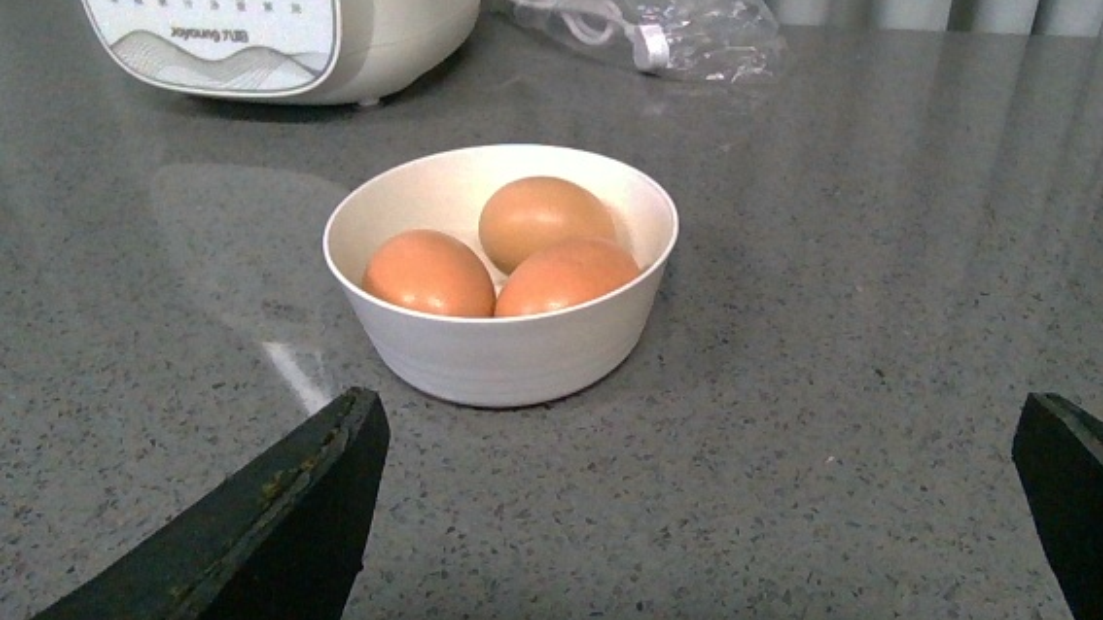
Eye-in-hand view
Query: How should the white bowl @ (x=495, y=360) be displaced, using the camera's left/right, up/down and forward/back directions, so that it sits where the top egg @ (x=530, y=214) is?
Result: 0.1 inches right / 1.8 inches up / 2.1 inches forward
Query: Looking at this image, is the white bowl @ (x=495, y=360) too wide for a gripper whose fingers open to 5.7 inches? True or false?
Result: false
